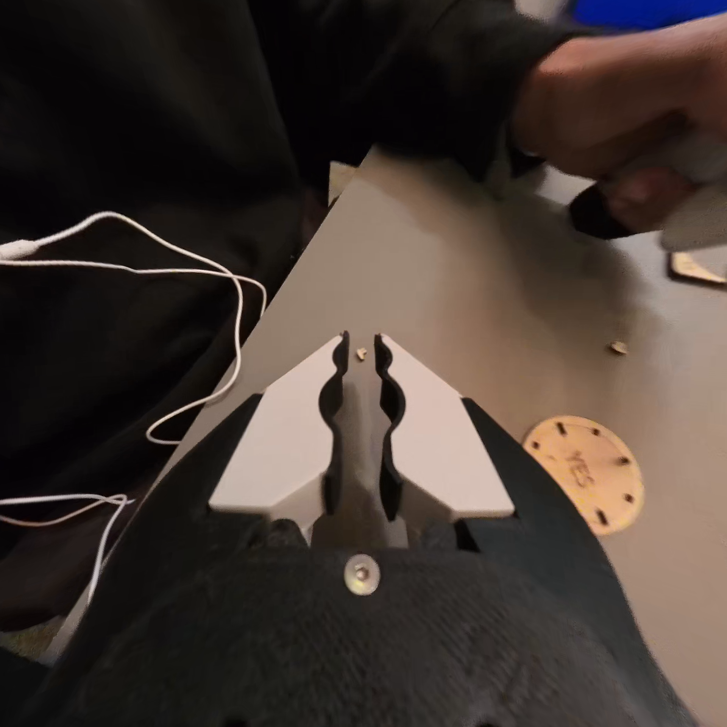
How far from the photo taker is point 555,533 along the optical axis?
0.196 ft

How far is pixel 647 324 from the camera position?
0.566 feet

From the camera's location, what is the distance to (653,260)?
0.19 m

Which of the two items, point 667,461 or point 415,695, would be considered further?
point 667,461

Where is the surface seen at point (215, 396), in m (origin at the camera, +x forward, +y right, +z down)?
(0.176, -0.085, 0.019)

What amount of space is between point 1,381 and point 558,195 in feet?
1.06

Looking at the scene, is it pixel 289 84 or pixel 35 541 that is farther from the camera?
pixel 289 84

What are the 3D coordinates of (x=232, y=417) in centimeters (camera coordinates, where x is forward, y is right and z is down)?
(8.6, -3.7, 1.5)

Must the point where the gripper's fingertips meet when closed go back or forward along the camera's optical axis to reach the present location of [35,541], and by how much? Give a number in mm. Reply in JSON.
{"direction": "forward", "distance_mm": 26}

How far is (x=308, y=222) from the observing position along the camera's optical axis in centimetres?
23.8

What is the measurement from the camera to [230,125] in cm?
17.9

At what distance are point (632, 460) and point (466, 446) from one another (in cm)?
12.7

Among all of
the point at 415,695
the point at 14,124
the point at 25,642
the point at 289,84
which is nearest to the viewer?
the point at 415,695

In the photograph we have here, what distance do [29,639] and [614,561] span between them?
0.996 feet

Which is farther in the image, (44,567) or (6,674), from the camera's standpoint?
(44,567)

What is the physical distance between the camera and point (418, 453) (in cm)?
7.6

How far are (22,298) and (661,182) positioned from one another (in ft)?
0.91

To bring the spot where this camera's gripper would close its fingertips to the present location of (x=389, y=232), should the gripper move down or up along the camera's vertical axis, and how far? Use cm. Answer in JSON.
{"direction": "up", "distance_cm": 7.7}

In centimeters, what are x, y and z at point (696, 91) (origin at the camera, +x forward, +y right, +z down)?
(11.1, 12.2, -9.9)

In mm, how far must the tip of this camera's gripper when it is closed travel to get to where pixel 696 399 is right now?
173

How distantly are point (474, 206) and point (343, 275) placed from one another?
4.19 inches

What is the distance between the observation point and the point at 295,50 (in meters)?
0.24

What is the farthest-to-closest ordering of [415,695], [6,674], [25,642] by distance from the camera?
[25,642] > [6,674] > [415,695]

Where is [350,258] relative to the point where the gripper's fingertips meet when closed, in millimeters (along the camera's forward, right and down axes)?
(55, -9, -58)

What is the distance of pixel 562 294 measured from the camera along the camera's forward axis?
0.605ft

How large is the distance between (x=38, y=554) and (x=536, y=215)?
0.37 m

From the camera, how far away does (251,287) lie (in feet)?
0.66
